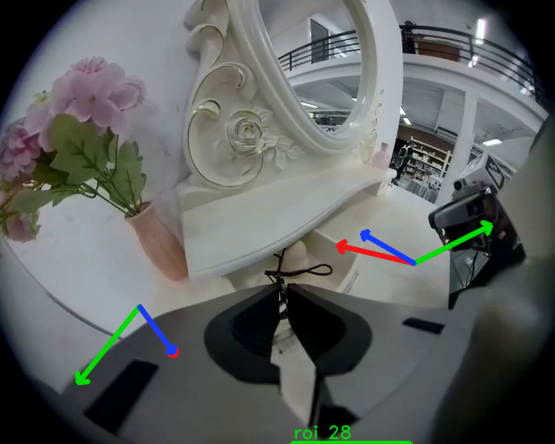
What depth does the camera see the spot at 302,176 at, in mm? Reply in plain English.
From the lens, the spot at 302,176 is about 295 mm away.
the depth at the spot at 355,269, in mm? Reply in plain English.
The depth of the spot at 355,269 is 127 mm.
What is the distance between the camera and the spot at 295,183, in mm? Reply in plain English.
Seen from the camera, the spot at 295,183 lies at a depth of 266 mm.
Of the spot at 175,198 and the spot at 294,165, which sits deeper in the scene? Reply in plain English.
Of the spot at 175,198 and the spot at 294,165, the one sitting further away is the spot at 294,165.
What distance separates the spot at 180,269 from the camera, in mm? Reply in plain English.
From the look of it, the spot at 180,269 is 185 mm from the camera.
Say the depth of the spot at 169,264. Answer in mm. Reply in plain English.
The spot at 169,264 is at a depth of 169 mm.
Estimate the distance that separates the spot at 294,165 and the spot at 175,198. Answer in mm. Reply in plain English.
The distance separating the spot at 294,165 and the spot at 175,198 is roughly 231 mm.
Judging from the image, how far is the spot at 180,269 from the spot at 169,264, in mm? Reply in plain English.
From the spot at 180,269 to the spot at 169,264 it is 23 mm.
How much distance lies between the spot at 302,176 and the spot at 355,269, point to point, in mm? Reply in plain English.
The spot at 355,269 lies at a distance from the spot at 302,176 of about 233 mm.
